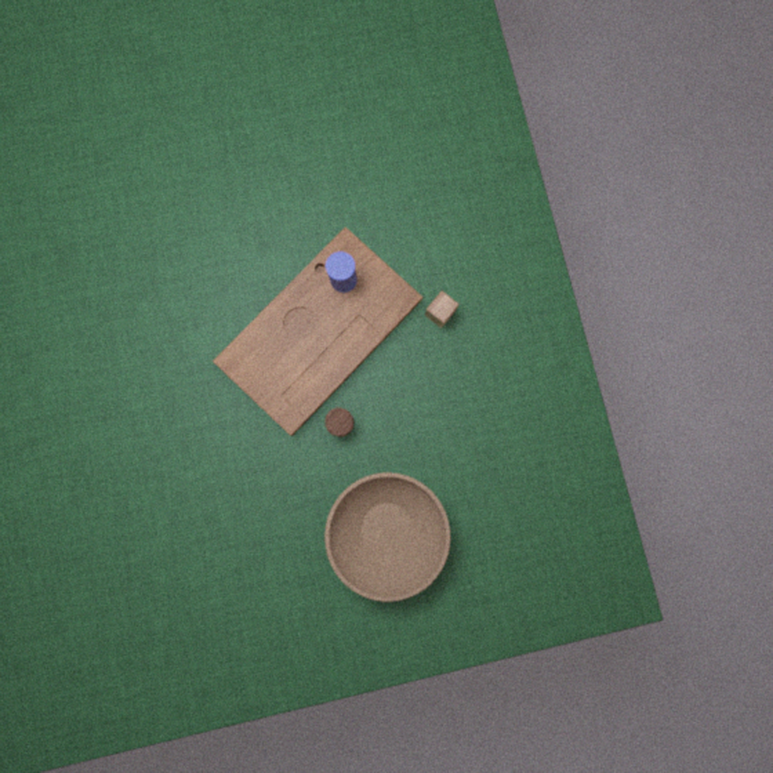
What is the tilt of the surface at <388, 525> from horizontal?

0 deg.

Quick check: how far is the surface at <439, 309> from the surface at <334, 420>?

15.4 centimeters.

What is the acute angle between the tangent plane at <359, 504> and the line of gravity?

43 deg.

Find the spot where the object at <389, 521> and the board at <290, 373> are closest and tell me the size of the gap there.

8.4 centimeters.

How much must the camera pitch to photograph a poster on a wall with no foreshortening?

83 deg.

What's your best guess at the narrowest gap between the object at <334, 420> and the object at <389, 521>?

5.0 centimeters.

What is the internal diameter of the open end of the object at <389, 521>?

10.9 centimeters.

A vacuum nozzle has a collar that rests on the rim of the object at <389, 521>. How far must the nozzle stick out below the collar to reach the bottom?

4.1 centimeters.

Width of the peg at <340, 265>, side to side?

2.8 centimeters.

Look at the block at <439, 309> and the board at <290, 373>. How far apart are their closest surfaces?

1.2 centimeters.

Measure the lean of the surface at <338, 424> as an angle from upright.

90 deg.

